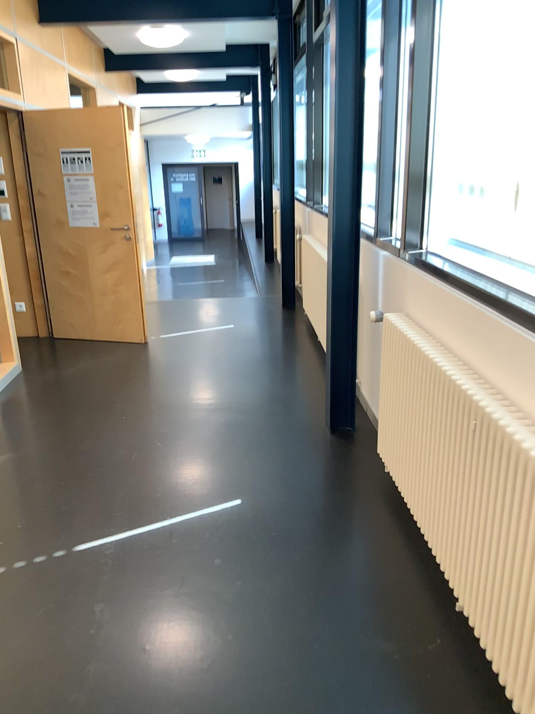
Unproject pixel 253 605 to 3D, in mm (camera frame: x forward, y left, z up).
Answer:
(2172, 47, -937)

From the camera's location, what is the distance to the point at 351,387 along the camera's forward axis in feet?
12.6

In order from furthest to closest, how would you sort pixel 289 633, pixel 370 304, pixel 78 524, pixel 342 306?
pixel 342 306
pixel 370 304
pixel 78 524
pixel 289 633

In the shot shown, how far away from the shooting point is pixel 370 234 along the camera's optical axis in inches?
124

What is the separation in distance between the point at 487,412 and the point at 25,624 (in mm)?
1730

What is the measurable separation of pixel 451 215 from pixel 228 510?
5.75 ft

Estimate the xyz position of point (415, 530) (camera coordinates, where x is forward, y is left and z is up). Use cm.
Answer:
(258, -65, -79)

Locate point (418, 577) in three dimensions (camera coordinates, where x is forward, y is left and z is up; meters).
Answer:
(2.28, -0.58, -0.88)

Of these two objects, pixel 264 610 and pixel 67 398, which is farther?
pixel 67 398

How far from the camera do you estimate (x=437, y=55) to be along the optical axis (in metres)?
2.66

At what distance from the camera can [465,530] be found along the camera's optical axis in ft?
6.26

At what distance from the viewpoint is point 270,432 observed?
3.56 metres

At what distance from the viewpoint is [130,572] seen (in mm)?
2365

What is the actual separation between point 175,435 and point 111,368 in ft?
4.68

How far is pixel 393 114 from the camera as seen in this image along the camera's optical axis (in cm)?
284

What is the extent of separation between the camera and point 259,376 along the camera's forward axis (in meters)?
4.46

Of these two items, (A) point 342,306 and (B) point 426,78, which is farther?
(A) point 342,306

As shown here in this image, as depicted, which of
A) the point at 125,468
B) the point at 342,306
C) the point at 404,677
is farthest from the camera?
the point at 342,306

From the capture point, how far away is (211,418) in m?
3.76

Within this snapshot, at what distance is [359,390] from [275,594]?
1.97 m

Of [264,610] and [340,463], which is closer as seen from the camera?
[264,610]

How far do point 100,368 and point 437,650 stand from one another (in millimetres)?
3478

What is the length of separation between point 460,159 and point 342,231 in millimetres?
1214
